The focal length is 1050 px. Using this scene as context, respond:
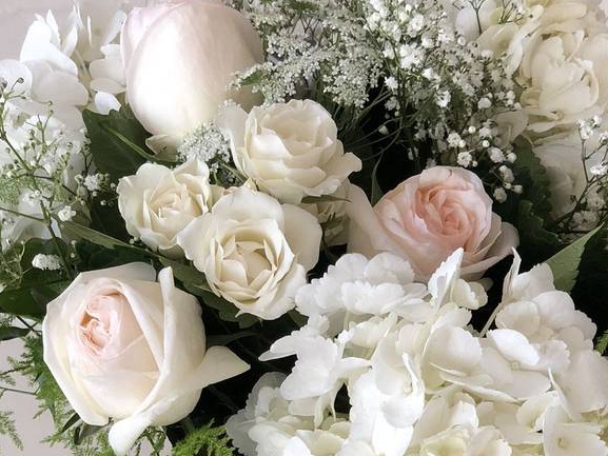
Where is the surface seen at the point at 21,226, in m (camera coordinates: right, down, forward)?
(-0.16, 0.00, 0.63)

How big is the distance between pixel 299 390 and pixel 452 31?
28 centimetres

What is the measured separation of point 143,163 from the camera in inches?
24.5

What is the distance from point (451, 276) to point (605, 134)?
19 cm

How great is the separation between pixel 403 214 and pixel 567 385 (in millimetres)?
136

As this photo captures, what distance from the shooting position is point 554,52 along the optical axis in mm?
686

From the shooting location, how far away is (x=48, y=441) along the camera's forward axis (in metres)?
0.61

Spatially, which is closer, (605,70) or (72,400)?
(72,400)

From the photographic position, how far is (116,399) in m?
0.51

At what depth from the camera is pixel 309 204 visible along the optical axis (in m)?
0.58

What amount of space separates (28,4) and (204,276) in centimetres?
86

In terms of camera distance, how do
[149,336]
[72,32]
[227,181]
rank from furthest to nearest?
[72,32] > [227,181] > [149,336]

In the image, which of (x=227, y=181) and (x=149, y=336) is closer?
(x=149, y=336)

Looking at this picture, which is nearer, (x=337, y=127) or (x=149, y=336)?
(x=149, y=336)

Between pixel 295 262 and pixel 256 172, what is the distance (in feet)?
0.18

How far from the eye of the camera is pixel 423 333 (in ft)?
1.61

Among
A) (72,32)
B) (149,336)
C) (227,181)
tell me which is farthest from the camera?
(72,32)

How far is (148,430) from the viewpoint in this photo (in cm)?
57

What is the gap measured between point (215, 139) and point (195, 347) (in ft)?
0.37

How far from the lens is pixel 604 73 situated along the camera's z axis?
676 millimetres

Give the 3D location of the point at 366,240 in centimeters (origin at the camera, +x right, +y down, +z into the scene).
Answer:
(3, 1, 57)

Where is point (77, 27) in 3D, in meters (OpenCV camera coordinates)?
(-0.16, -0.14, 0.73)

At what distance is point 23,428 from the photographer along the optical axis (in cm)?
91
